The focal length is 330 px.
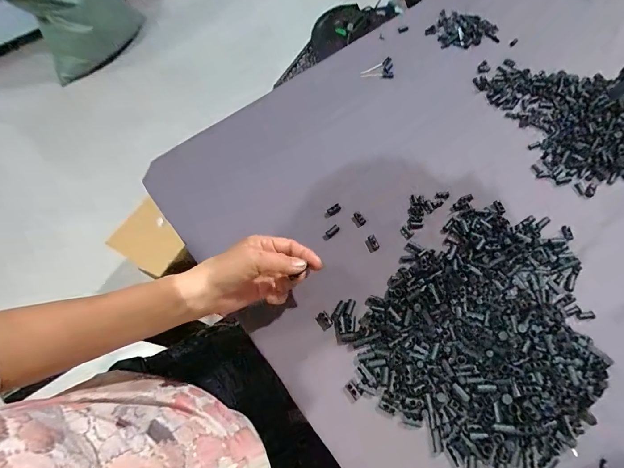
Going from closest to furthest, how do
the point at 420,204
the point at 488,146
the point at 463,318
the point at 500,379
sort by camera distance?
the point at 500,379, the point at 463,318, the point at 420,204, the point at 488,146

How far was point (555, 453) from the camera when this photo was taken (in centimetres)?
29.5

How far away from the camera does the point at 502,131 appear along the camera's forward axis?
0.488 meters

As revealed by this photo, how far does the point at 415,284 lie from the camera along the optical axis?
0.373 meters

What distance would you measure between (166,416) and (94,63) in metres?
1.997

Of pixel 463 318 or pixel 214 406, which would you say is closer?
pixel 463 318

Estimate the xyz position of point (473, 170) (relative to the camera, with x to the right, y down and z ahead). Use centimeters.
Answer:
(22.9, -8.9, 45.4)

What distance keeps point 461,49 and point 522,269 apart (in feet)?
1.395

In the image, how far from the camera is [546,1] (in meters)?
0.614

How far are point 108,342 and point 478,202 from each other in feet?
1.460

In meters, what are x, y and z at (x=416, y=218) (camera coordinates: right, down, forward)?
(0.137, -0.021, 0.425)

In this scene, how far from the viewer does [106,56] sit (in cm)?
173.2

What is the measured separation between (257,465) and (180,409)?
0.105 metres

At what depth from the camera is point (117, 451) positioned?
0.929 ft

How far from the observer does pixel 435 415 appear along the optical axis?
318mm

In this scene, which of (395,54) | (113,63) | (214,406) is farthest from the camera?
(113,63)

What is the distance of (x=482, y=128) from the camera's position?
0.499m

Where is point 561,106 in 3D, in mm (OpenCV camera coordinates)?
(379, -193, 479)

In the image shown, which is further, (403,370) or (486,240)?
(486,240)

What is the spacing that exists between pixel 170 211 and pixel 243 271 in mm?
362

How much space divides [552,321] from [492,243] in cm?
10.2

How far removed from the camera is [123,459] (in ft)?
0.923

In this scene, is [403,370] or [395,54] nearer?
[403,370]
